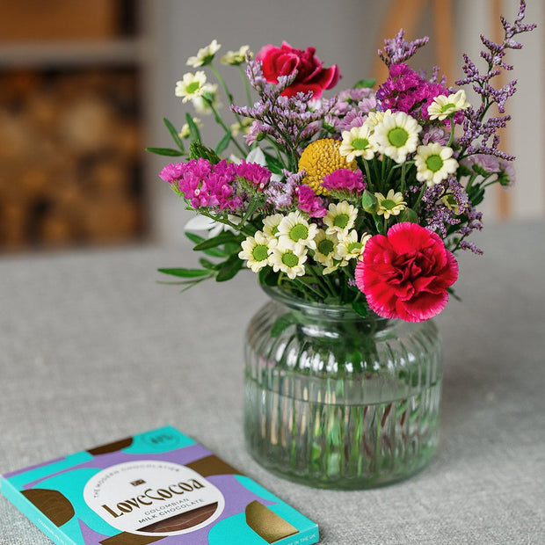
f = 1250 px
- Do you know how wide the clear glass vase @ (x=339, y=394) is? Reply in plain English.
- 11.8 cm wide.
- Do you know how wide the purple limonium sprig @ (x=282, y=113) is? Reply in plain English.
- 5.3 cm wide.
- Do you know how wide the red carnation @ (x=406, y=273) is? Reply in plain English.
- 5.7 cm wide.
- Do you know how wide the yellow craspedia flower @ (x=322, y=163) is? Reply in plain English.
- 3.2 cm wide.
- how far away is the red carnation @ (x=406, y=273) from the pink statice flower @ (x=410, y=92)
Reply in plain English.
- It comes to 11.0 cm.
